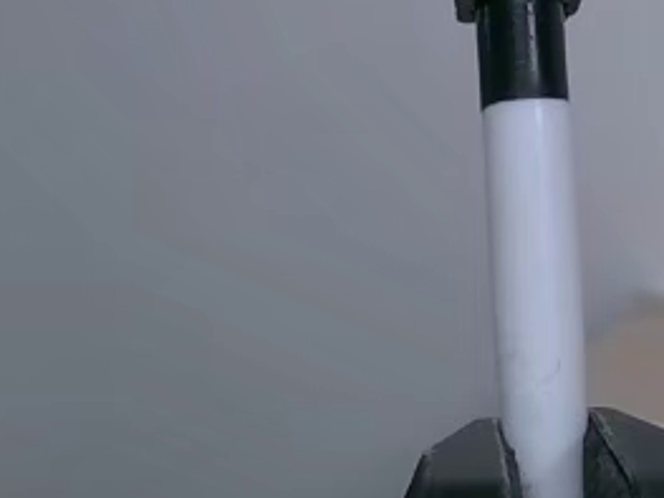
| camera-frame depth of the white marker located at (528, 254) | 4 inches |
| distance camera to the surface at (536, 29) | 4 inches |
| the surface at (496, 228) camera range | 4 inches |
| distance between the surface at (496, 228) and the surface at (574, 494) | 1 inch |
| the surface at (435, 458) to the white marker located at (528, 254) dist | 1 inch |
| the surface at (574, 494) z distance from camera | 4 inches |
